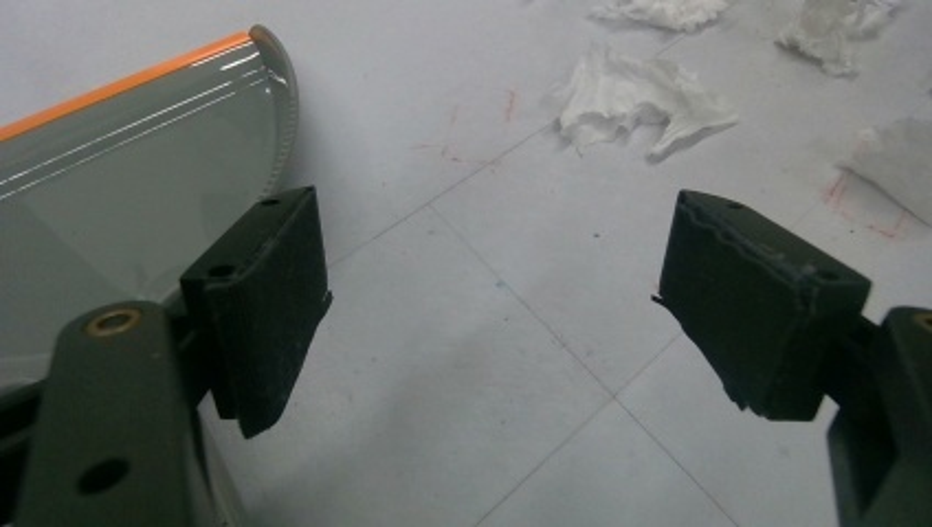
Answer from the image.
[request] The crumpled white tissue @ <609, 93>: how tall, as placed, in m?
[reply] Approximately 0.016m.
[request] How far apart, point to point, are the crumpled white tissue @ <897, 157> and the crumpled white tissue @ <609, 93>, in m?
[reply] Approximately 0.099m.
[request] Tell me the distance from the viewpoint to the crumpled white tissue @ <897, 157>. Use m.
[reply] Approximately 0.158m.
